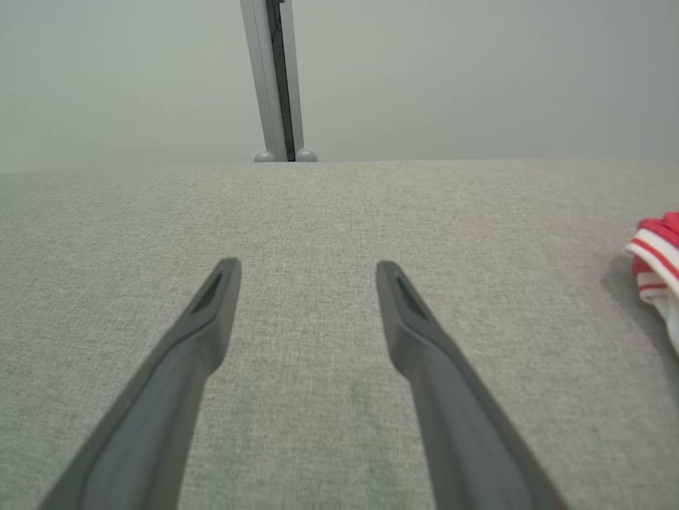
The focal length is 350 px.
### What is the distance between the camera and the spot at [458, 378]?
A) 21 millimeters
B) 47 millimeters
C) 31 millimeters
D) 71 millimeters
D

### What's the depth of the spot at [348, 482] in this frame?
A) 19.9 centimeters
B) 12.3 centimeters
B

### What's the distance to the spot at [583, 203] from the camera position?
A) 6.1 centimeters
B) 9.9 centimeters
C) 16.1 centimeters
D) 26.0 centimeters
D

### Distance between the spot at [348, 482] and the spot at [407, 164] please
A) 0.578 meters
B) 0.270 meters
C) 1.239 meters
B

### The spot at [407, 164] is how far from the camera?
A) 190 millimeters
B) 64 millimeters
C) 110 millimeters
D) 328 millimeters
D

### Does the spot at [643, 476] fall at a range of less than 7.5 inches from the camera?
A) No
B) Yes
B

